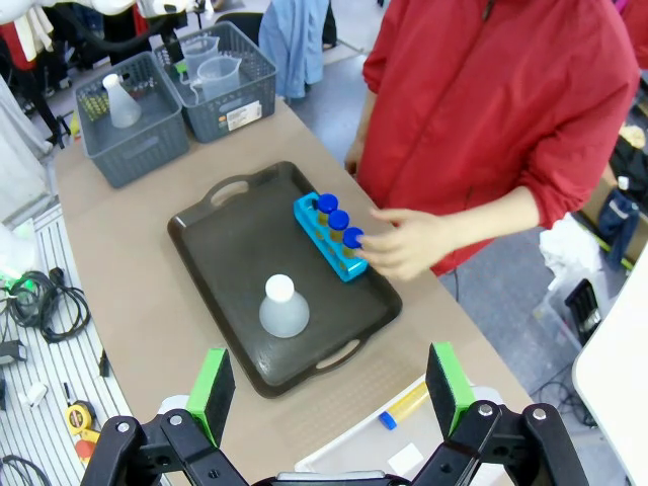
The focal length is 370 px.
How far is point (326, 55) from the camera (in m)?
2.403
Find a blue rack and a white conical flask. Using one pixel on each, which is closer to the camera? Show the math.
Blue rack: pixel (347, 268), depth ≈ 61.1 cm
White conical flask: pixel (125, 108), depth ≈ 76.2 cm
Depths: 61.1 < 76.2
Closer: blue rack
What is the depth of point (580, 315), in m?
1.353
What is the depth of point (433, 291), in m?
0.655
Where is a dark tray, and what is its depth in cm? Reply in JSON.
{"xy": [239, 240], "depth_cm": 68.0}
